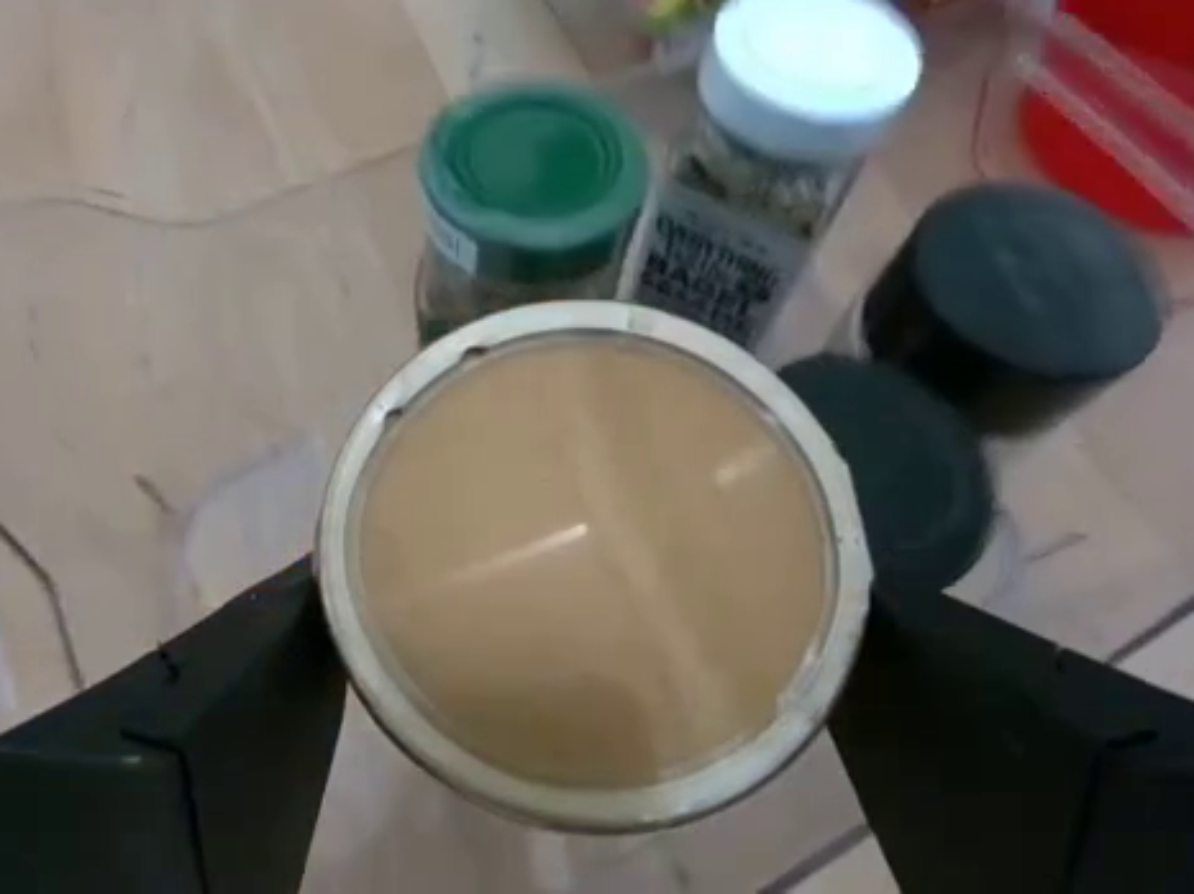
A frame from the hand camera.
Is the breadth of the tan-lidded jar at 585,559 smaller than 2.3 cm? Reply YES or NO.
NO.
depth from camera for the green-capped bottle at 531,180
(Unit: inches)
~6.2 in.
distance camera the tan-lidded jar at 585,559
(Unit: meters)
~0.091 m.
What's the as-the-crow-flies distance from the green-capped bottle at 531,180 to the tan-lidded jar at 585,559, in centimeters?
~9.1 cm.
